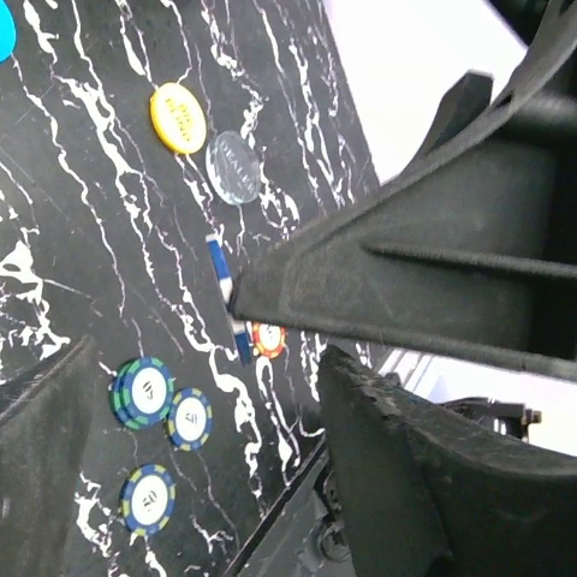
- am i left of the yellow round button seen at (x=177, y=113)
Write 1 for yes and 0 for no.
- 0
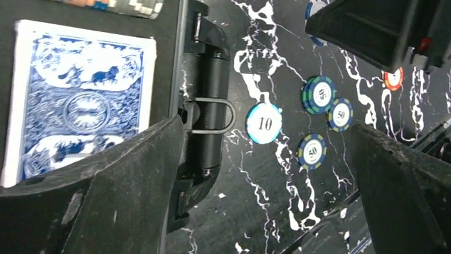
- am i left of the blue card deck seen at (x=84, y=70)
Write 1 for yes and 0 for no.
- 0
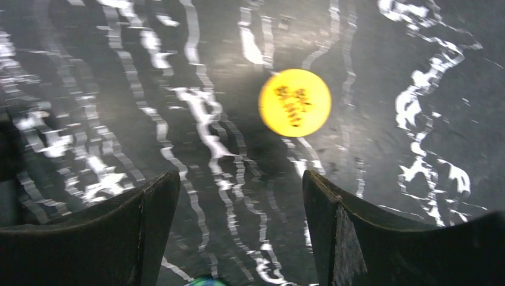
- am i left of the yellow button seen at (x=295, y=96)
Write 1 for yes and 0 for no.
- 1
